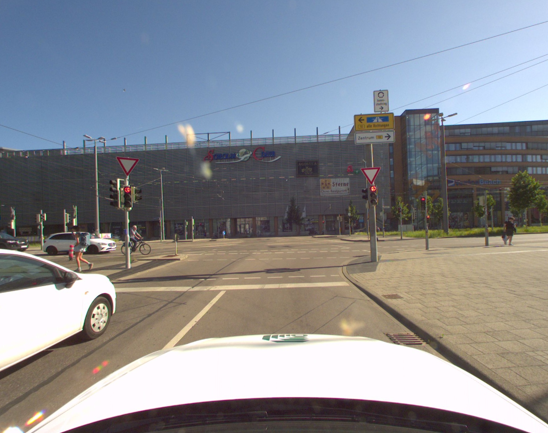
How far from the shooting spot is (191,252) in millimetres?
18349

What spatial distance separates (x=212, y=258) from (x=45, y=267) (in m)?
11.1

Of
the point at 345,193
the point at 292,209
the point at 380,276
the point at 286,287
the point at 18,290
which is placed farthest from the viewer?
the point at 345,193

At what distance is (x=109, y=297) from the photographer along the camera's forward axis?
4316 millimetres

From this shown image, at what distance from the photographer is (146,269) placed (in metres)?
10.8

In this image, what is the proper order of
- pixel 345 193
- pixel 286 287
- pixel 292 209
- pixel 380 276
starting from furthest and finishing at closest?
pixel 345 193 > pixel 292 209 > pixel 380 276 > pixel 286 287

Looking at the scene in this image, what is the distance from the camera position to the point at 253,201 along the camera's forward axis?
221ft

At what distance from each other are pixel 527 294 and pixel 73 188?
91.5 m

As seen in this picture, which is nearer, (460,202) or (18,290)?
(18,290)

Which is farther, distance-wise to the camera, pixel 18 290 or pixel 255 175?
pixel 255 175

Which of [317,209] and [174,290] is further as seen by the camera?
[317,209]

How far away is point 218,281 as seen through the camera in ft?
26.8

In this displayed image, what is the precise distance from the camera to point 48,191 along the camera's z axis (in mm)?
71592

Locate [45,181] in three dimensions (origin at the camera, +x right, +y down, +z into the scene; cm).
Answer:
(-5714, -865, 7166)

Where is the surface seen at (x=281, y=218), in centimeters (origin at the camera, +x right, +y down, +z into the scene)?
(180, 45, 6722)

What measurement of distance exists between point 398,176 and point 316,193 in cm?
2249

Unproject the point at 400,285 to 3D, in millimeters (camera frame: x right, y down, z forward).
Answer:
(3098, 1667, 6610)

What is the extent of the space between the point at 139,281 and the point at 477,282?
355 inches

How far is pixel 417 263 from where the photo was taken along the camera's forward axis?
10048 millimetres

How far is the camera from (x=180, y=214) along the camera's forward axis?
68.6m

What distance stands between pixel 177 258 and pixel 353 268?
8.45 meters

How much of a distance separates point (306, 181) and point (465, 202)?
41.4 m

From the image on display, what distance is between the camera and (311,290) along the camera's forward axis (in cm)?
682
